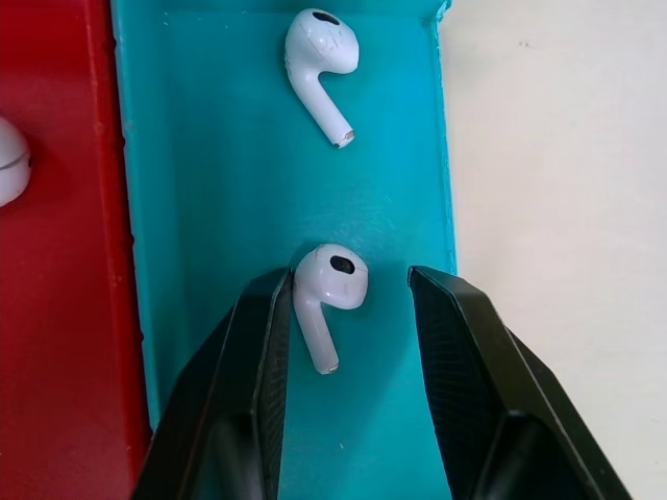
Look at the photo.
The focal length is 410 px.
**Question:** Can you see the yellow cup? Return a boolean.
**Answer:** False

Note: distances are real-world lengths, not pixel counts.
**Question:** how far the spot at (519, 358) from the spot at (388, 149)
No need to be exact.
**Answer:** Roughly 72 mm

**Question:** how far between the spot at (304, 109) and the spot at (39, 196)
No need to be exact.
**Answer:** Roughly 67 mm

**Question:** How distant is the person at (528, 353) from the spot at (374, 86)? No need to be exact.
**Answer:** No person in this image

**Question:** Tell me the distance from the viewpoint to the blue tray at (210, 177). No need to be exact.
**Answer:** Roughly 101 mm

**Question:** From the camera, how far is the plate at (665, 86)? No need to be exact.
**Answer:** Not in view

